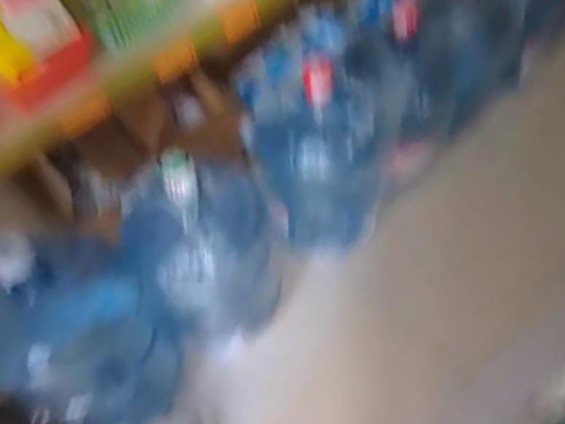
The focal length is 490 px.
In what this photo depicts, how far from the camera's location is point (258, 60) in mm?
1201

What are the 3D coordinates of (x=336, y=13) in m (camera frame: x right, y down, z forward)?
(0.143, -0.528, 1.301)

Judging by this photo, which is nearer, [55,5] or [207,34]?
[55,5]

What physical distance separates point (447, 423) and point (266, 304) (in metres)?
0.45

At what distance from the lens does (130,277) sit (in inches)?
34.74

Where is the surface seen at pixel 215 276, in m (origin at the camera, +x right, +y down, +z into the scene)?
(-0.116, 0.112, 0.861)

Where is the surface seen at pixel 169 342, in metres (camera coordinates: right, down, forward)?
(-0.232, 0.268, 1.019)

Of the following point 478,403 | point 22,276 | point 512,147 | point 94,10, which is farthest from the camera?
point 512,147

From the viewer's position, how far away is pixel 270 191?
1.06 metres

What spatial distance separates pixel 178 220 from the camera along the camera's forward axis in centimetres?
81.5

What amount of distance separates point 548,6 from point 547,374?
104.3 cm

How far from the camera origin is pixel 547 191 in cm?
188.1

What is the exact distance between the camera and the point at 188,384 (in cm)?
102.3

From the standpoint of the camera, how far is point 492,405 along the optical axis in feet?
3.11

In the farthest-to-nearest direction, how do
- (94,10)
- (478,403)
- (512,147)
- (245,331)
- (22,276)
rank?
(512,147), (245,331), (478,403), (94,10), (22,276)

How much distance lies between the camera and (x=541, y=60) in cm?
187.0

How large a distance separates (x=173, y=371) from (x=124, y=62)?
2.022 ft

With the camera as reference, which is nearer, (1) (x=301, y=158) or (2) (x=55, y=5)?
(2) (x=55, y=5)

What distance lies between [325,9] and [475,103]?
1.658 feet

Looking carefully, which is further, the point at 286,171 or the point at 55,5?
the point at 286,171

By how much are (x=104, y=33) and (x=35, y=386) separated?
60.0 centimetres

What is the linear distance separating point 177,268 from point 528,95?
177.0 cm

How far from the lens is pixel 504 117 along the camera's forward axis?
6.616ft
